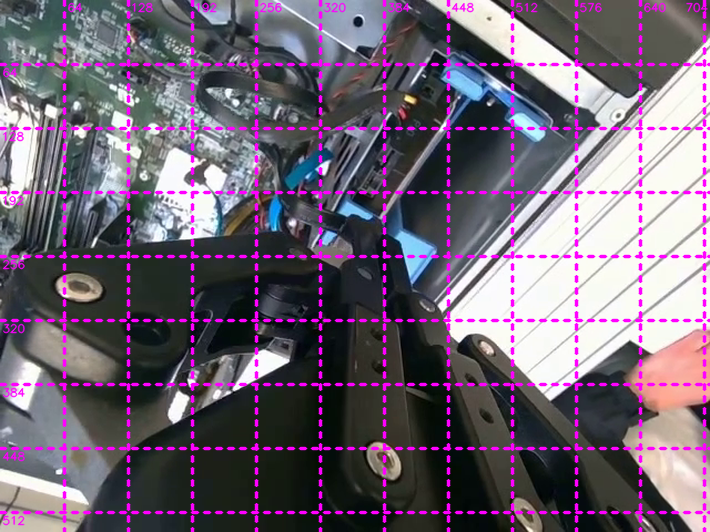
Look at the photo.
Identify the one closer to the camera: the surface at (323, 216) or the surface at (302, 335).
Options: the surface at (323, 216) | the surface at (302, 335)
the surface at (302, 335)
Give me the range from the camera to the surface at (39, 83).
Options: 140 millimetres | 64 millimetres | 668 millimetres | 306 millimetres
306 millimetres
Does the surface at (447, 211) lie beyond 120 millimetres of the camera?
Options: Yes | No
Yes
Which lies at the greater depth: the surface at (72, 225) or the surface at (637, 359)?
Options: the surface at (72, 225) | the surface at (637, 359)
the surface at (637, 359)
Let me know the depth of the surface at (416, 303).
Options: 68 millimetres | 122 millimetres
122 millimetres
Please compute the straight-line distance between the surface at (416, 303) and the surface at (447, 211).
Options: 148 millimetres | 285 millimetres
148 millimetres
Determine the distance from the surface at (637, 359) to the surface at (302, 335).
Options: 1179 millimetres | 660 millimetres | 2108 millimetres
660 millimetres
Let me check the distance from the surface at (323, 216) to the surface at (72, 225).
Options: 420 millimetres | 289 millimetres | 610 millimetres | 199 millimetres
289 millimetres
